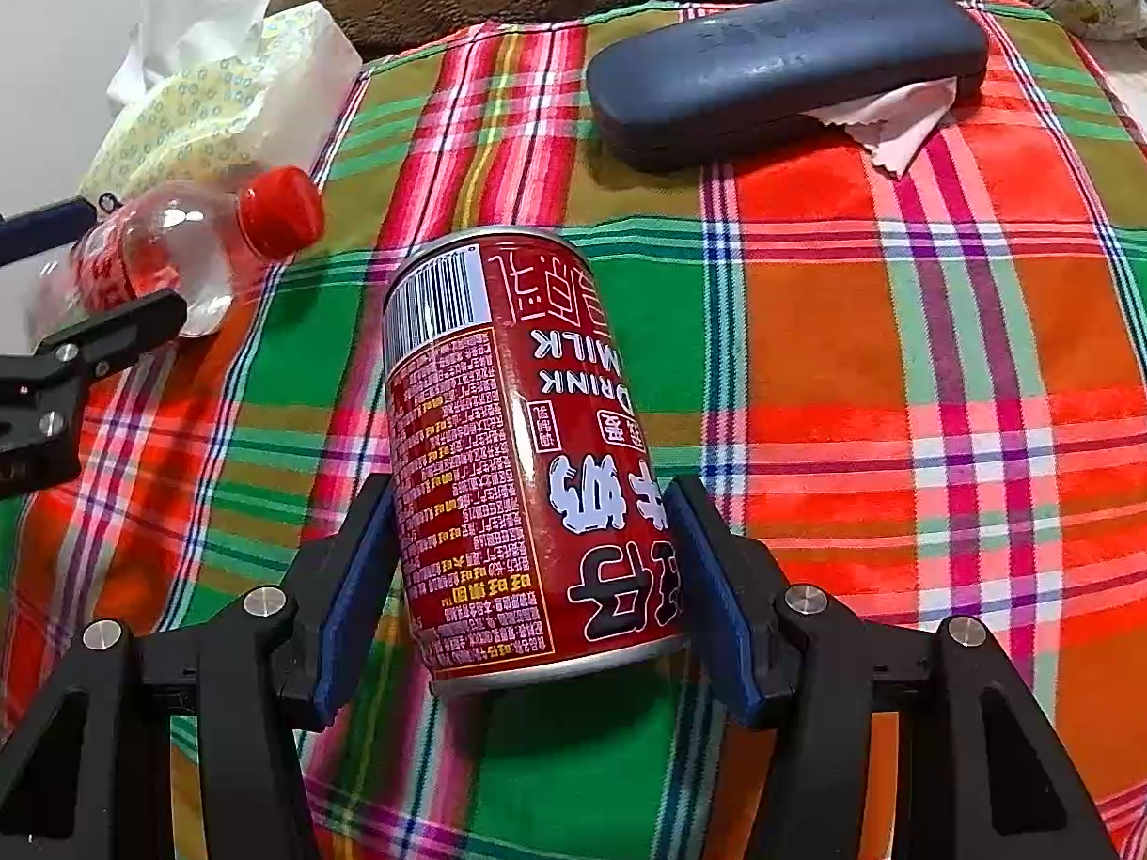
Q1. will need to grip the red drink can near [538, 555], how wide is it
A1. 46 mm

